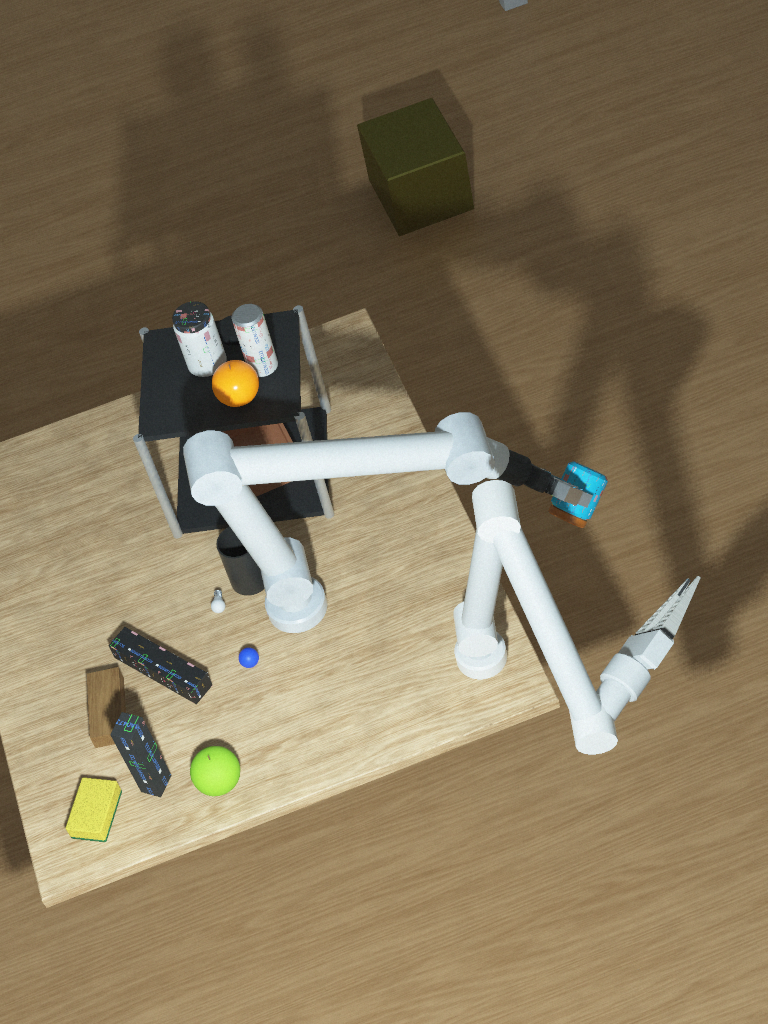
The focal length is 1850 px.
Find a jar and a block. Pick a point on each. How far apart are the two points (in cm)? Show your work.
Jar: at (198, 338), depth ≈ 310.8 cm
Block: at (105, 704), depth ≈ 310.2 cm
Offset across the image ≈ 63.5 cm
Depth offset = 310.8 - 310.2 = 0.6 cm
Straight-line distance = √(offset across the image² + depth offset²) = √(63.5² + 0.6²) = 63.5 cm
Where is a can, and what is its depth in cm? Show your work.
Position in the image: (255, 339)
Edges: (240, 345), (269, 335)
Span in the image = √((269 - 240)² + (345 - 335)²) = 31 px
Real span ≈ 5.2 cm
Distance from the camera = focal length × real span / span in the image = 1850 × 5.2 / 31 = 310.3 cm
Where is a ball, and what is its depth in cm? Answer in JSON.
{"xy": [248, 657], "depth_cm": 311.5}
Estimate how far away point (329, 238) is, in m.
4.897
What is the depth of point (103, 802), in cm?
298.5
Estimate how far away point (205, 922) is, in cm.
374.0
